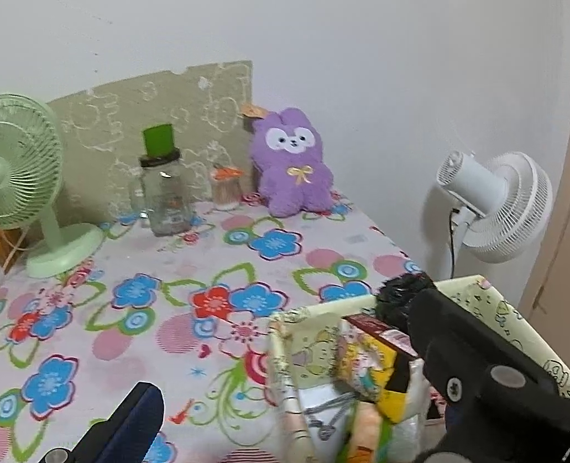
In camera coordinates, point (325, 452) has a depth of twenty-two centimetres.
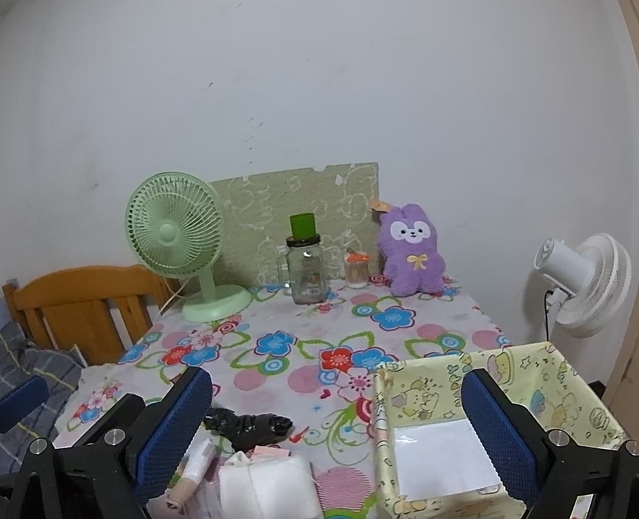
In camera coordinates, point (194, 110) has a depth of sixty-eight centimetres.
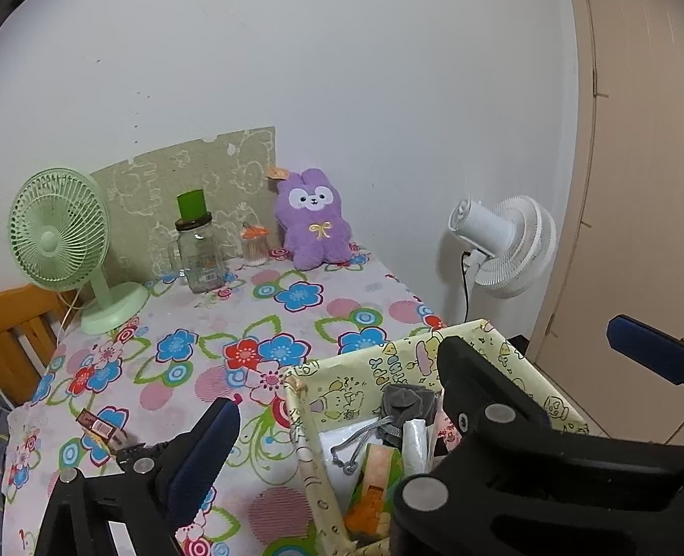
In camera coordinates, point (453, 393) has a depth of eight centimetres.
